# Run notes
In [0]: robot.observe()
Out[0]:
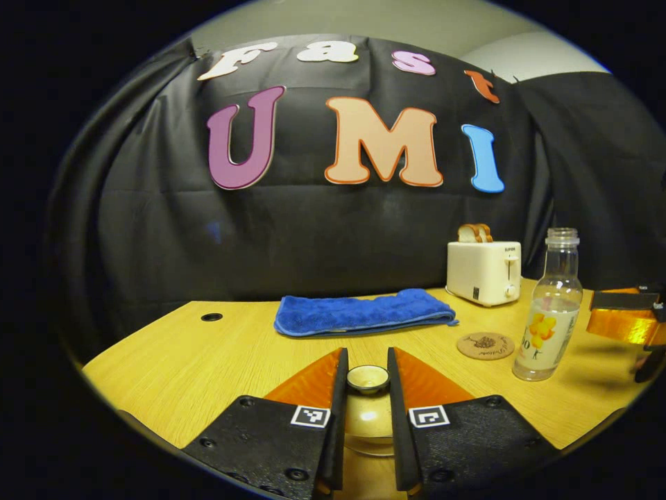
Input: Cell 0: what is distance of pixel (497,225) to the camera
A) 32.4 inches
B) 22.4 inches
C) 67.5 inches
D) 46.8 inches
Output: B
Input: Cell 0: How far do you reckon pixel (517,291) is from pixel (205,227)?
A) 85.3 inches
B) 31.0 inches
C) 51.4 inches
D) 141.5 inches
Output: B
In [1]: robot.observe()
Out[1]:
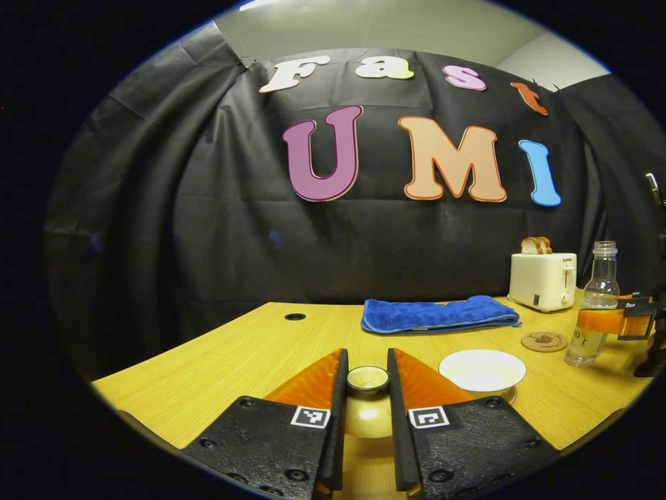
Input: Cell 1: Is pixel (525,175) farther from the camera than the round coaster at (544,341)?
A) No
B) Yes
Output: B
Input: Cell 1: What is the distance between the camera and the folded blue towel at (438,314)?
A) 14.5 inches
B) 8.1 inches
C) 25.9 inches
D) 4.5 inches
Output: A
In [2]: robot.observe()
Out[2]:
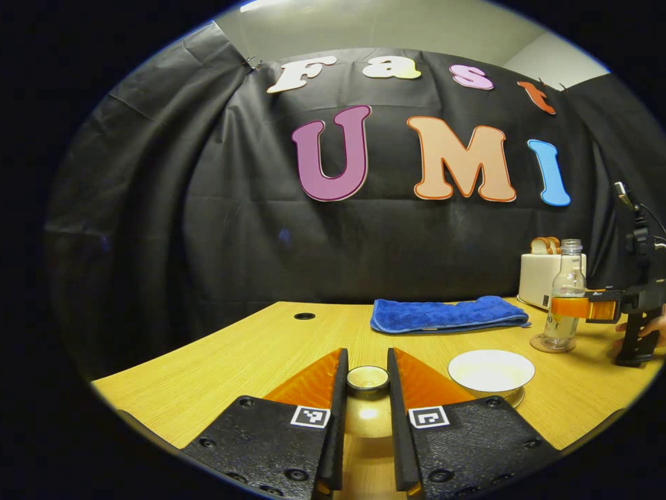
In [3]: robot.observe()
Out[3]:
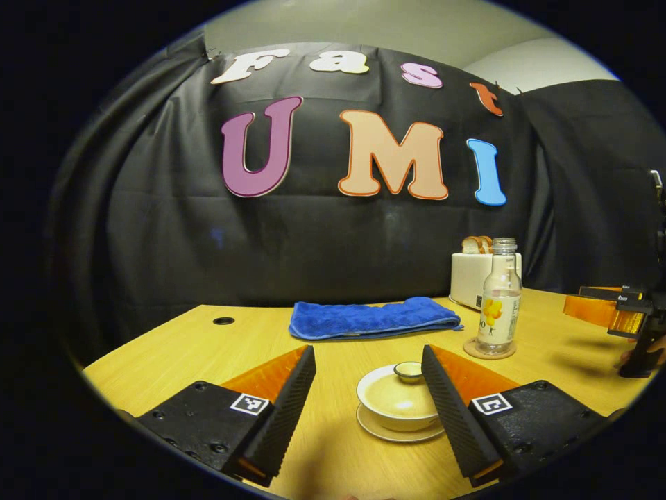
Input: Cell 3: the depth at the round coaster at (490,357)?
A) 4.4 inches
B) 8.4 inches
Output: B
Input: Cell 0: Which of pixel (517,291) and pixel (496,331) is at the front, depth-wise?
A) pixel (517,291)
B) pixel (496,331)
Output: B
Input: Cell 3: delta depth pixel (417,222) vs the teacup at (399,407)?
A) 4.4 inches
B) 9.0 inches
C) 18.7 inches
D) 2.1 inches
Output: C
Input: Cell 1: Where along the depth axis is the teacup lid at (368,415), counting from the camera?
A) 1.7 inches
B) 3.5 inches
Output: B
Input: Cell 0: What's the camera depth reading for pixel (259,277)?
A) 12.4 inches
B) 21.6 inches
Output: B
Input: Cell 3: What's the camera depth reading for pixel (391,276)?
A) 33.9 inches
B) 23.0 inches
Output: B
